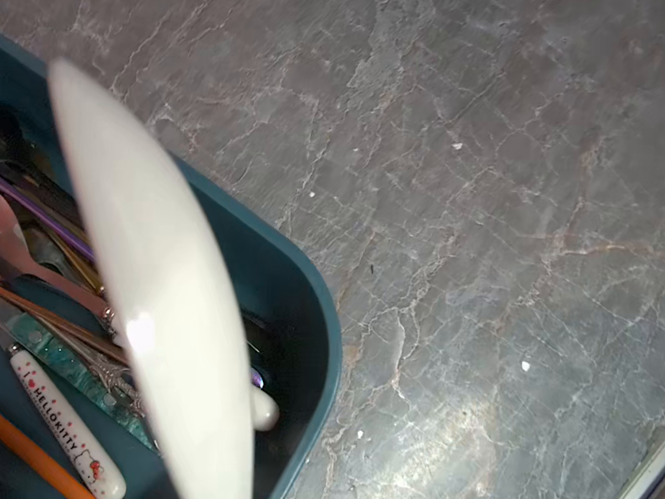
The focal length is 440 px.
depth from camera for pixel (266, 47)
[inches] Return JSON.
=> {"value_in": 10.9}
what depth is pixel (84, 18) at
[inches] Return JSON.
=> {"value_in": 9.8}
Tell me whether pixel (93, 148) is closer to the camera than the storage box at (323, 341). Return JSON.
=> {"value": true}
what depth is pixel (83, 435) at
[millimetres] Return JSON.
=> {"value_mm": 178}
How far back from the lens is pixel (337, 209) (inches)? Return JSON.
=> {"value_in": 10.3}
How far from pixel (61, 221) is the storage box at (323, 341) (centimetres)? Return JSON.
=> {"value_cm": 13.1}
